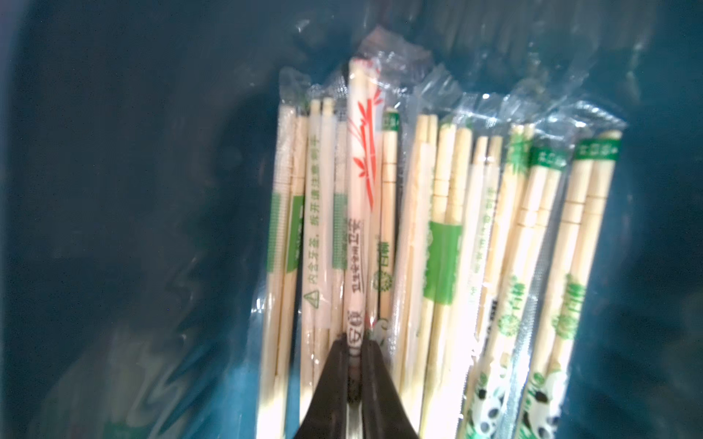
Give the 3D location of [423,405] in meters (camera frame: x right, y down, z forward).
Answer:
(0.026, 0.065, 0.091)

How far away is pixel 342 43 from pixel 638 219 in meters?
0.113

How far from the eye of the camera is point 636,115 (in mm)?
71

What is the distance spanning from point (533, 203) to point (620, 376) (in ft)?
0.214

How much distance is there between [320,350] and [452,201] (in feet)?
0.228

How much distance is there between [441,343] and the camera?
0.287 feet

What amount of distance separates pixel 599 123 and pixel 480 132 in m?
0.035

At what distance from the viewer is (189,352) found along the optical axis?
0.082 m

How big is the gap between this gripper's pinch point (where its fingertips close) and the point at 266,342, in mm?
34

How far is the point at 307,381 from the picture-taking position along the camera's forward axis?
9.5 cm

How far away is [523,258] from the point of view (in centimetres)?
8.4

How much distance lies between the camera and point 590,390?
9.2 centimetres

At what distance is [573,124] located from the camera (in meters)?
0.078

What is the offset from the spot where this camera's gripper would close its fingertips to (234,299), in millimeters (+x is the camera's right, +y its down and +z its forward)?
(-46, -20, 0)

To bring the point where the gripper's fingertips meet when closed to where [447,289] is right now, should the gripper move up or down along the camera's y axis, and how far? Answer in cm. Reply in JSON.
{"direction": "up", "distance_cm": 2.7}

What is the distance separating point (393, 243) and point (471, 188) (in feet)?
0.103

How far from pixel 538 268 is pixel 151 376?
12.6 cm

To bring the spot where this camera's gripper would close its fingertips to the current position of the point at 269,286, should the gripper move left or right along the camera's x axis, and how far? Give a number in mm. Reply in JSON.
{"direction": "left", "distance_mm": 31}

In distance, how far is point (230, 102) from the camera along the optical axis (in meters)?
0.071

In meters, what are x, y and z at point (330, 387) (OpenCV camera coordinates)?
(-0.006, 0.046, 0.070)

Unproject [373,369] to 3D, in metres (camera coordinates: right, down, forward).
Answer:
(0.007, 0.045, 0.076)

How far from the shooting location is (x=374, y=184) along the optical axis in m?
0.083
